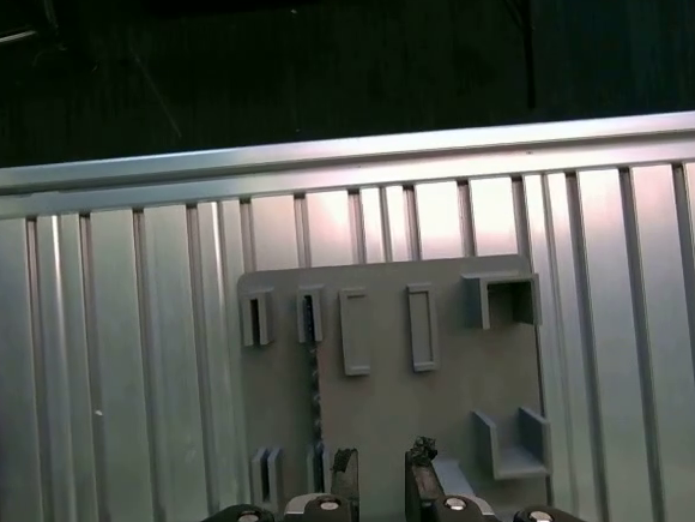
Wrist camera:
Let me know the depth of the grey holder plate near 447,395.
The grey holder plate near 447,395 sits about 33.3 cm away.
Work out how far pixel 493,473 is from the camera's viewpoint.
Roughly 29.4 cm.
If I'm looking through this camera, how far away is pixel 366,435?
33.2 cm from the camera.
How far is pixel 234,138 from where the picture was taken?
Close to 113.0 cm.
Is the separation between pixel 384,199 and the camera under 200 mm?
No
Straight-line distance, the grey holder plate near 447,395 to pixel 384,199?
Around 14.7 cm.
